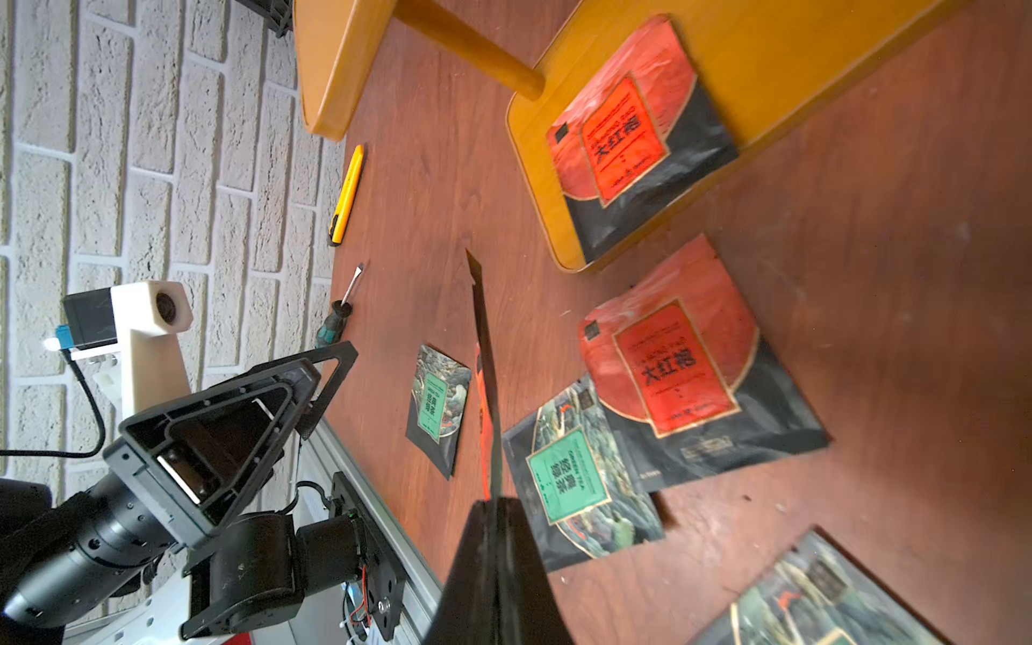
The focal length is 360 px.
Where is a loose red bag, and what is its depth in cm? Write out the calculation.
Position in the image: (682, 369)
Edge pixels: (614, 432), (764, 339)
Apparent size = √((764 - 614)² + (432 - 339)²) = 176 px
True size ≈ 7.9 cm
Depth = focal length × true size / apparent size = 360 × 7.9 / 176 = 16.2 cm
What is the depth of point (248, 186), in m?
0.568
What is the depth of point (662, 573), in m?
0.168
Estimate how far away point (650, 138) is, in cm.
16.6
